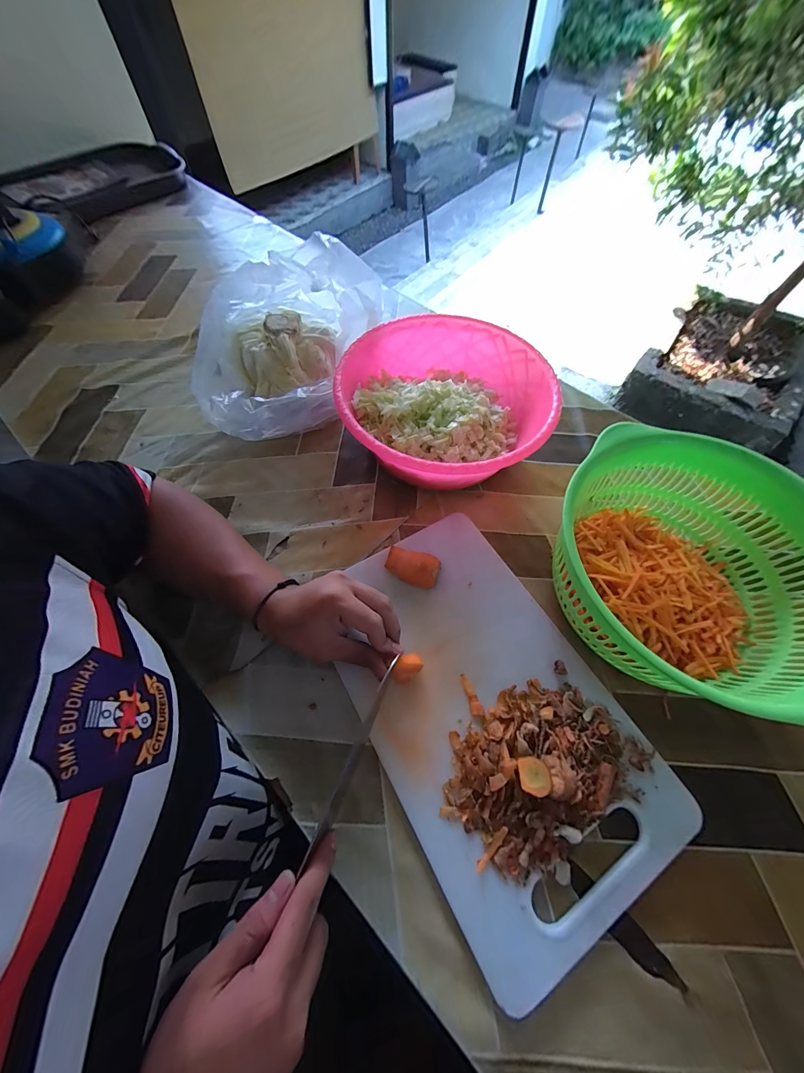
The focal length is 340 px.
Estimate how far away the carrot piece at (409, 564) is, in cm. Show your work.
Endpoints: (385, 560), (439, 575)
True size: about 5.6 cm
Size in the image = sqrt((439 - 385)^2 + (575 - 560)^2) = 56 px
Distance from the camera = focal length * true size / size in the image = 340 * 5.6 / 56 = 34.0 cm
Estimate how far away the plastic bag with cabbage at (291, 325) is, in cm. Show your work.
Endpoints: (312, 235), (312, 429)
True size: about 23.7 cm
Size in the image = 429 - 235 = 194 px
Distance from the camera = focal length * true size / size in the image = 340 * 23.7 / 194 = 41.5 cm
